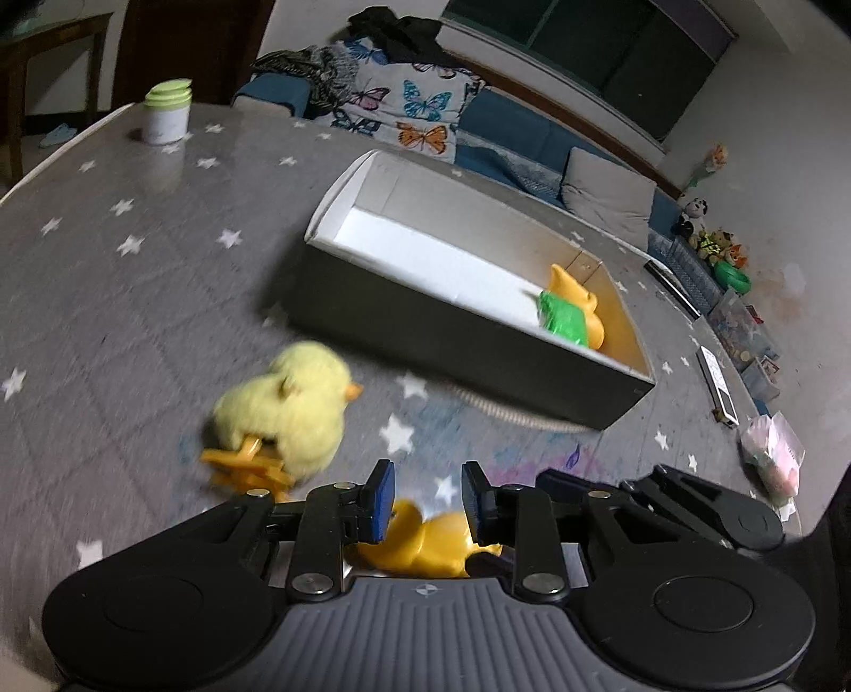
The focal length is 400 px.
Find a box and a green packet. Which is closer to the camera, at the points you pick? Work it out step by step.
Box: at (373, 277), depth ≈ 22.4 cm
Green packet: at (559, 315), depth ≈ 30.6 cm
Depths: 22.4 < 30.6
Answer: box
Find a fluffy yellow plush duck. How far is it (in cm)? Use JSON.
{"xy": [293, 407], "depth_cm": 16.6}
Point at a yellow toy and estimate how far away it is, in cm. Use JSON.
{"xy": [568, 287], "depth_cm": 37.4}
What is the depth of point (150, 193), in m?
0.282
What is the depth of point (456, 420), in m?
0.270
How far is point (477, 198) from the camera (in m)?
0.366
